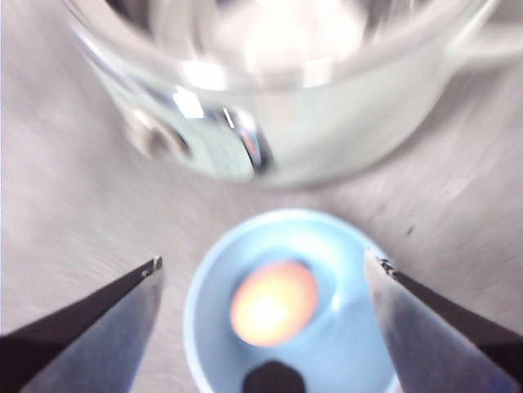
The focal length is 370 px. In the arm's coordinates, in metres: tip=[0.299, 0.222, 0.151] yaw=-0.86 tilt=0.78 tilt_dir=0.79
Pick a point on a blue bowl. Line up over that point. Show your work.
Blue bowl: at (338, 354)
Where the gripper would land: (277, 301)
Error right in the picture ≈ 0.037 m
Error up in the picture ≈ -0.028 m
Picture right, in the arm's axes = (cos(yaw), sin(yaw)) = (cos(-0.86), sin(-0.86)) = (0.652, -0.758)
Picture up, in the arm's axes = (-sin(yaw), cos(yaw)) = (0.758, 0.652)
Move = error right · picture right + error up · picture up = 0.037 · (0.652, -0.758) + (-0.028) · (0.758, 0.652) = (0.003, -0.046) m
Goal = tip + move = (0.299, 0.222) + (0.003, -0.046) = (0.302, 0.176) m
Distance to move = √(0.003² + (-0.046)²) = 0.046 m
Lined up before the move (within 0.02 m)? 0.046 ≥ 0.02, so no
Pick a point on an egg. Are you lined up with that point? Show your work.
Egg: at (273, 304)
Where the gripper would land: (277, 301)
Error right in the picture ≈ -0.003 m
Error up in the picture ≈ -0.002 m
Picture right, in the arm's axes = (cos(yaw), sin(yaw)) = (cos(-0.86), sin(-0.86)) = (0.652, -0.758)
Picture up, in the arm's axes = (-sin(yaw), cos(yaw)) = (0.758, 0.652)
Move = error right · picture right + error up · picture up = -0.003 · (0.652, -0.758) + (-0.002) · (0.758, 0.652) = (-0.003, 0.001) m
Goal = tip + move = (0.299, 0.222) + (-0.003, 0.001) = (0.296, 0.223) m
Distance to move = √((-0.003)² + 0.001²) = 0.003 m
Lined up (within 0.02 m)? 0.003 < 0.02, so yes
